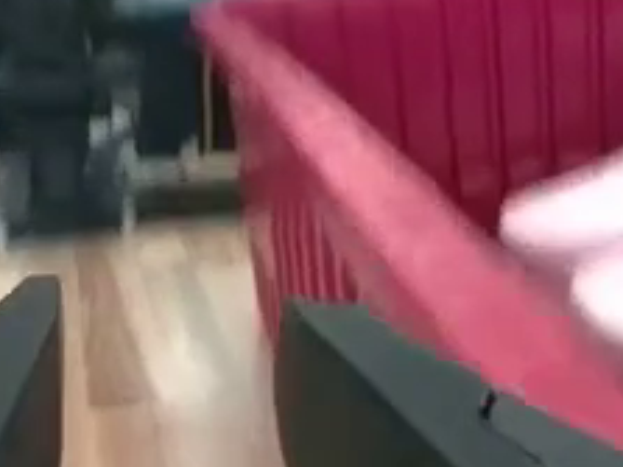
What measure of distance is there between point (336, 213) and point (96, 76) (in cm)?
54.9

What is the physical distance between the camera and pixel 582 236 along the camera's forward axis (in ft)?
1.748

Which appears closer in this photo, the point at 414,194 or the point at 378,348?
the point at 378,348

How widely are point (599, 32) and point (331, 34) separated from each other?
0.169 meters

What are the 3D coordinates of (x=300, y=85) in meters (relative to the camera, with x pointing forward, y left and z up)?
(0.312, 0.005, 0.050)

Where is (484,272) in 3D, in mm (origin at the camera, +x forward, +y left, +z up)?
(163, -27, -6)

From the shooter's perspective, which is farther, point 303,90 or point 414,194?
point 303,90

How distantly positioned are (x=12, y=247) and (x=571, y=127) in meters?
0.420

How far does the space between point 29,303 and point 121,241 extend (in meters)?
0.653

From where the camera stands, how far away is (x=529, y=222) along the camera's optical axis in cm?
56.2

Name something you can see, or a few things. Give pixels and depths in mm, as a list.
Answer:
- bin wall (445, 124): 621 mm

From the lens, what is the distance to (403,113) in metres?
0.612

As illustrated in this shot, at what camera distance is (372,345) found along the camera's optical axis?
0.089 meters

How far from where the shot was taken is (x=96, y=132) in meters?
0.755

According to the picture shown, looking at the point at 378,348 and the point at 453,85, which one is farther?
the point at 453,85

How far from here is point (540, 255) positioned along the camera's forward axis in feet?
1.783

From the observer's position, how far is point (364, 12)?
58.6cm

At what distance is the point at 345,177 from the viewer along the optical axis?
21.6 centimetres
